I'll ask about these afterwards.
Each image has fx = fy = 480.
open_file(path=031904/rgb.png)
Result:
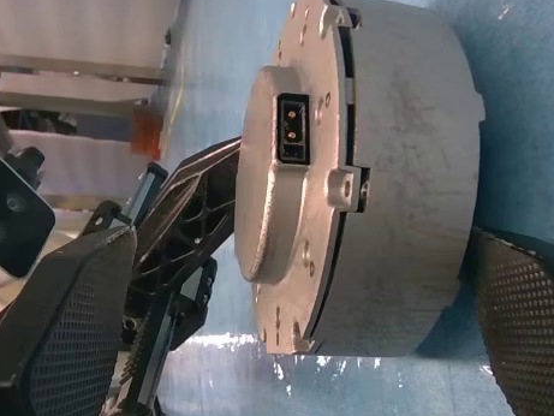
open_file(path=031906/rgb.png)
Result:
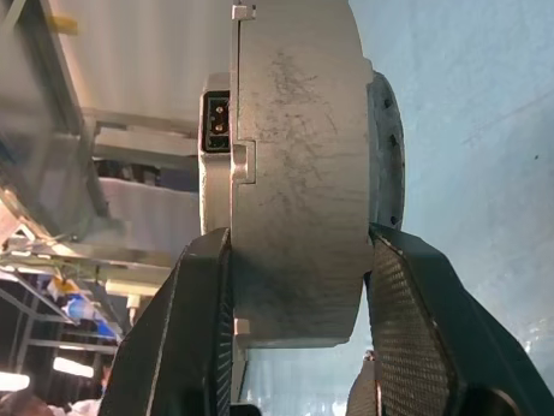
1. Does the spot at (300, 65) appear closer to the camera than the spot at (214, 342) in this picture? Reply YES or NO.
NO
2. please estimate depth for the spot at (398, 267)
8.0 cm
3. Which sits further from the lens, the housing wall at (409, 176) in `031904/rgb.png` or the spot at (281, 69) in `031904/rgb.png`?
the spot at (281, 69) in `031904/rgb.png`
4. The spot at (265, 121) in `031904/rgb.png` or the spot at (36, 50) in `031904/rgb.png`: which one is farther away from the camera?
the spot at (36, 50) in `031904/rgb.png`
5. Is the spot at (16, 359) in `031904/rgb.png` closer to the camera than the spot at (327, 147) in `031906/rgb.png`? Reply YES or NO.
YES
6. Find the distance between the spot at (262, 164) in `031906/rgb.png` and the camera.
9.1 cm
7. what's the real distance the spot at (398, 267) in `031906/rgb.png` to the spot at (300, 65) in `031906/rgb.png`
4.5 cm
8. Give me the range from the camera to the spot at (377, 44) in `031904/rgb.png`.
9.0 cm
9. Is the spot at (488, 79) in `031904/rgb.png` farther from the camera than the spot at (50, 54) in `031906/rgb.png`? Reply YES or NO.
NO
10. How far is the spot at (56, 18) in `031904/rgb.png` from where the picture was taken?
86.6 cm
